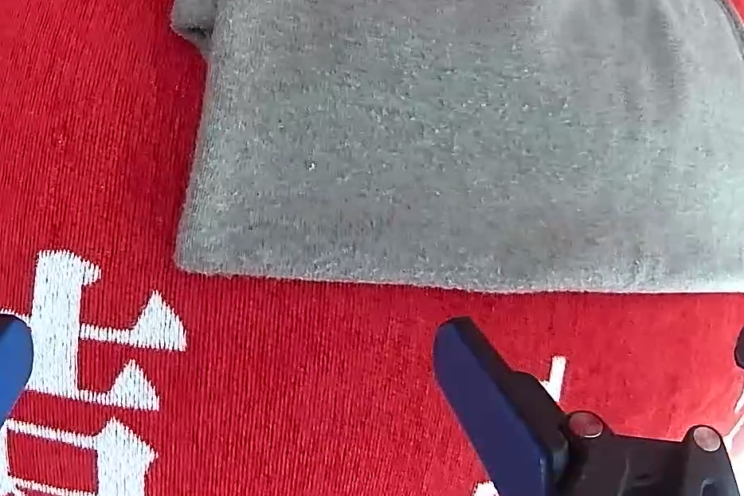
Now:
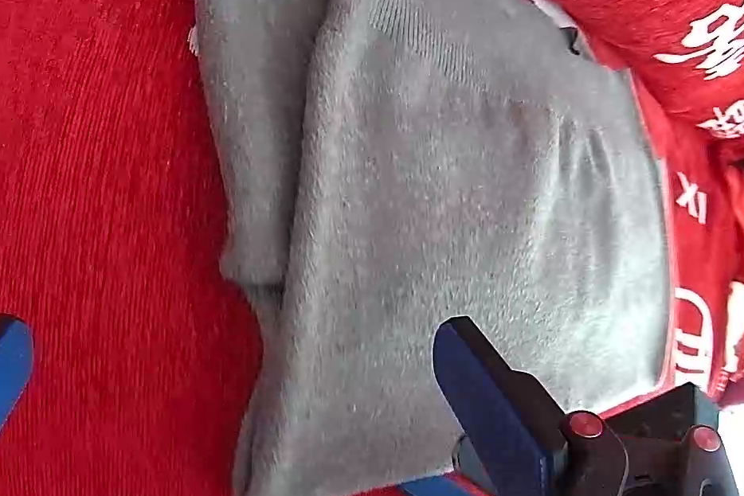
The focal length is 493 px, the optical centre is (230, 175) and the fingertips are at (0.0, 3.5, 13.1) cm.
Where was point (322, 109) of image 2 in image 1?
out of view
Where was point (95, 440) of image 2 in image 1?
[56, 183]
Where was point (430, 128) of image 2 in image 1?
out of view
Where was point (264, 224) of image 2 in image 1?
out of view
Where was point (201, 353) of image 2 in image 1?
[162, 108]
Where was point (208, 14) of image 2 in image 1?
out of view
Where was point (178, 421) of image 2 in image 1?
[133, 171]
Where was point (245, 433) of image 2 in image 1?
[187, 178]
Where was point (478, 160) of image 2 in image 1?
out of view
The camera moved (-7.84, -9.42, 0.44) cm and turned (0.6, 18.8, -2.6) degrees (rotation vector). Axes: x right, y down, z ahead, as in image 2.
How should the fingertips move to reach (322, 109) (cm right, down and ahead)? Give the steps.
In image 1: out of view, so can't triangulate
Depth by eye: about 17.7 cm
Right of the camera = (x - centre x) * depth / focal length = (322 - 230) * 17.7 / 493 = 3.3 cm
Down from the camera = (y - centre y) * depth / focal length = (109 - 175) * 17.7 / 493 = -2.4 cm
Offset = (right, down, depth) - fingertips = (3.3, -2.4, 17.7) - (0.0, 3.5, 13.1) = (3.3, -5.9, 4.6) cm
Between the fingers? no
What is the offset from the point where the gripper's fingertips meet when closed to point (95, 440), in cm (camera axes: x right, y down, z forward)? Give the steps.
In image 1: (56, 183)
Lens distortion: too large to triangulate
Depth by eye: about 15.1 cm
Right of the camera: about -4.8 cm
Down from the camera: about 9.3 cm
Offset = (right, down, depth) - fingertips = (-4.8, 9.3, 15.1) - (0.0, 3.5, 13.1) = (-4.8, 5.8, 2.0) cm
Between the fingers? no
